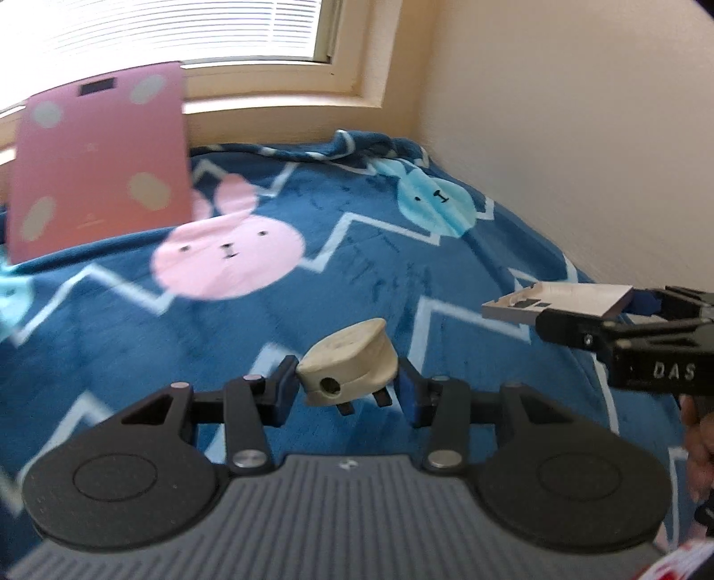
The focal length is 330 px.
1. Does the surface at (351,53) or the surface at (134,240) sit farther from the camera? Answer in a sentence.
Between the surface at (351,53) and the surface at (134,240), the greater distance from the camera belongs to the surface at (351,53).
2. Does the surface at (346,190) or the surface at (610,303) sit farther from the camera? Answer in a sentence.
Between the surface at (346,190) and the surface at (610,303), the greater distance from the camera belongs to the surface at (346,190).
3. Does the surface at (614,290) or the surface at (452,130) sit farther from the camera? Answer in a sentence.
Between the surface at (614,290) and the surface at (452,130), the greater distance from the camera belongs to the surface at (452,130).
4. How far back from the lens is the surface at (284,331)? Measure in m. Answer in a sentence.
The camera's distance to the surface at (284,331) comes out to 0.26 meters.
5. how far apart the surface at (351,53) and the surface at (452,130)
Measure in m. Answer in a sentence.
A straight line from the surface at (351,53) to the surface at (452,130) would be 0.23 meters long.
